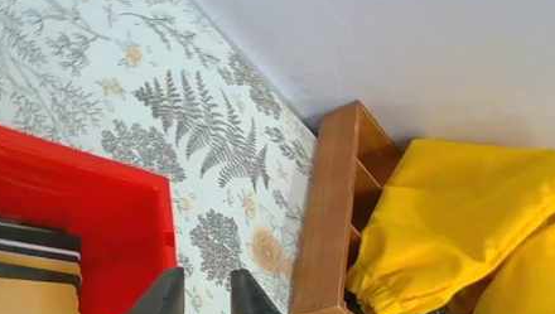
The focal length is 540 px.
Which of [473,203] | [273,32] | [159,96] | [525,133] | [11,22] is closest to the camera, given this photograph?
[11,22]

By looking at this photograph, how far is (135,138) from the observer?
381mm

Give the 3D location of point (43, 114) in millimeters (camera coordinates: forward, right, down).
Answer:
(323, -144, -27)

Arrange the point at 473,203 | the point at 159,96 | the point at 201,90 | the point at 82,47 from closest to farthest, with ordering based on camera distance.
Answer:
the point at 82,47 → the point at 159,96 → the point at 201,90 → the point at 473,203

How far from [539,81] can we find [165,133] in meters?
0.36

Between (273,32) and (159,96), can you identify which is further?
(273,32)

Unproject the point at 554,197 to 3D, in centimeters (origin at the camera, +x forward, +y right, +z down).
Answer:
(50.2, 24.1, 3.7)

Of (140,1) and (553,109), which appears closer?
(140,1)

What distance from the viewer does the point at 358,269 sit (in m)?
0.48

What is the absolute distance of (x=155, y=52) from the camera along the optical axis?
435 millimetres

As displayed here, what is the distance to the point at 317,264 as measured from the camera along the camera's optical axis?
470mm

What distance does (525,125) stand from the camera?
59.6cm

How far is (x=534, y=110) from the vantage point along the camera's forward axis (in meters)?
0.58

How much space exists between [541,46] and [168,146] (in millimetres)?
351

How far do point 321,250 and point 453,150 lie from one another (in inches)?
7.93

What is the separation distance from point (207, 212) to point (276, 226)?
0.09 metres

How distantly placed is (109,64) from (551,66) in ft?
1.32

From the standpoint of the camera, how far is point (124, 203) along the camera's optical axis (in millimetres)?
270

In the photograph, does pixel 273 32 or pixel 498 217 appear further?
pixel 273 32

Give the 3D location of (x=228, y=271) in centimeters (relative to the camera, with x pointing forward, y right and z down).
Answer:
(40.8, -3.8, 8.8)

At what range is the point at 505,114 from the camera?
58.7 centimetres

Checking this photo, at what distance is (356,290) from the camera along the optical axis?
0.47m

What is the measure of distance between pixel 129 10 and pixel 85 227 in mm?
213
